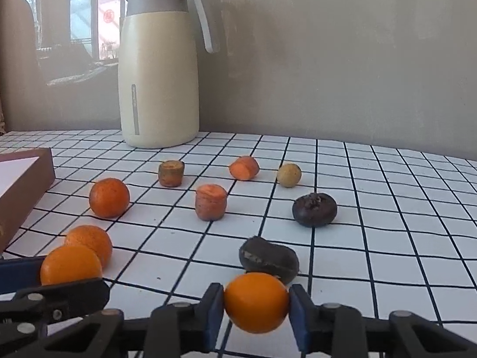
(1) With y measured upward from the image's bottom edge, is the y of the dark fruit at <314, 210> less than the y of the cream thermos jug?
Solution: yes
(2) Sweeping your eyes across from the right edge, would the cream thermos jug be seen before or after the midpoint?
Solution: after
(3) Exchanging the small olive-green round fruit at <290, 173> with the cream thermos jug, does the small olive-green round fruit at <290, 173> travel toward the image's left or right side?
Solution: left
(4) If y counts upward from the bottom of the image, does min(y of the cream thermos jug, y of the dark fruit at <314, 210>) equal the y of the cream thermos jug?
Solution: no
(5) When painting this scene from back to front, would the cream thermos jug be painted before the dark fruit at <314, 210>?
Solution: yes
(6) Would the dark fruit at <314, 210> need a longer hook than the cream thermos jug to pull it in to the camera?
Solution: no
